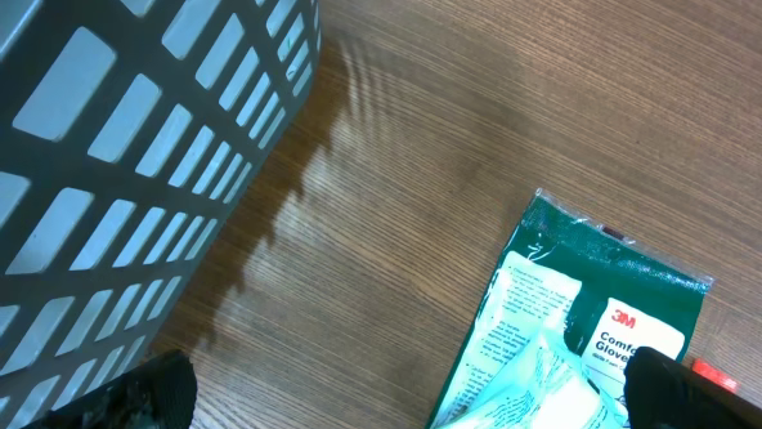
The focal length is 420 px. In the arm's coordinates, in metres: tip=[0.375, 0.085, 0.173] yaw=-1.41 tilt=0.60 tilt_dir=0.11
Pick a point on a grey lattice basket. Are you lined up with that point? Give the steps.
Grey lattice basket: pixel (156, 80)
Where the gripper would land if lowered straight down: (401, 314)
Error right in the image ≈ -0.073 m
Error up in the image ≈ 0.078 m
Image right, in the arm's axes = (cos(yaw), sin(yaw)) = (cos(-1.41), sin(-1.41)) = (0.160, -0.987)
Image up, in the arm's axes = (-sin(yaw), cos(yaw)) = (0.987, 0.160)
Move = error right × image right + error up × image up = -0.073 × (0.160, -0.987) + 0.078 × (0.987, 0.160) = (0.065, 0.085) m
Target = tip + move = (0.375, 0.085) + (0.065, 0.085) = (0.440, 0.170) m
Distance to move = √(0.065² + 0.085²) = 0.107 m
Lined up (within 0.02 m)? 0.107 ≥ 0.02, so no
